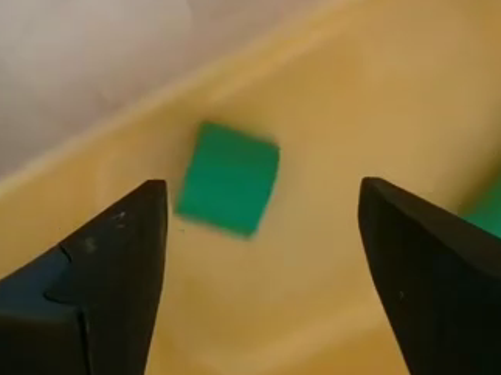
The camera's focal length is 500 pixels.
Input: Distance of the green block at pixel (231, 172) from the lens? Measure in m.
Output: 0.177
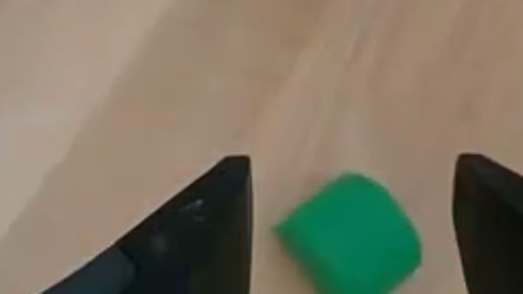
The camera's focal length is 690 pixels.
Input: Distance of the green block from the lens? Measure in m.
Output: 0.198
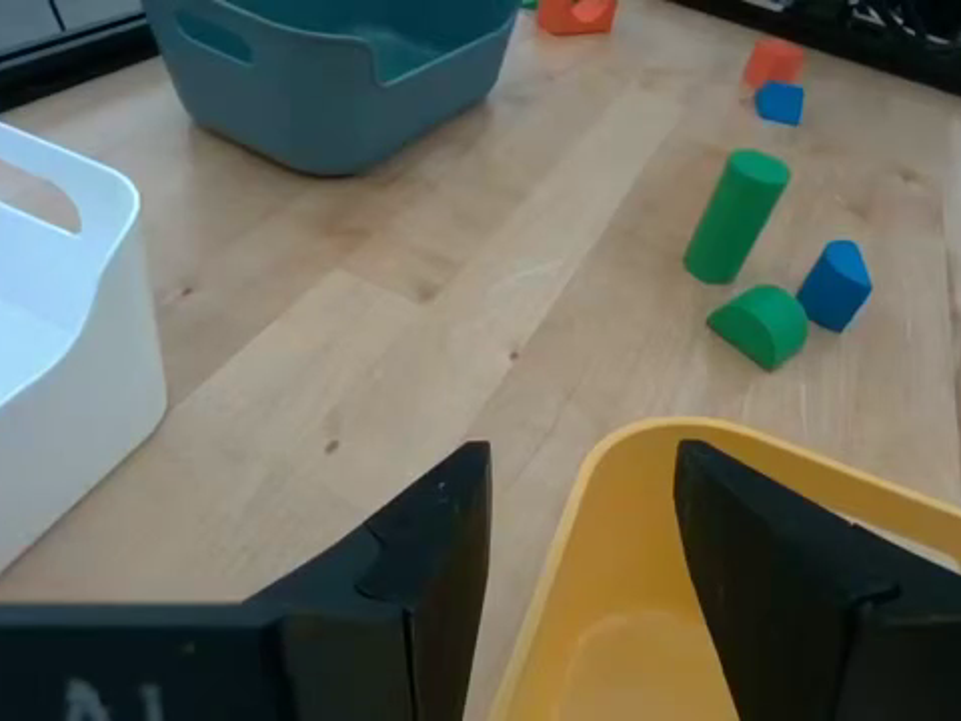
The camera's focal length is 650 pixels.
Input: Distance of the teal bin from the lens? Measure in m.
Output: 0.283
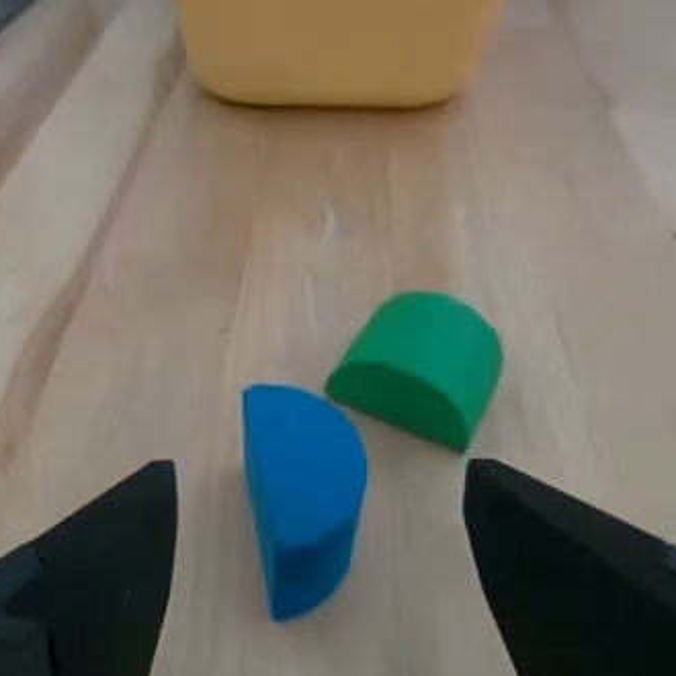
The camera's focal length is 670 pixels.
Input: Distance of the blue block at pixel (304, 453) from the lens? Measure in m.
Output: 0.124
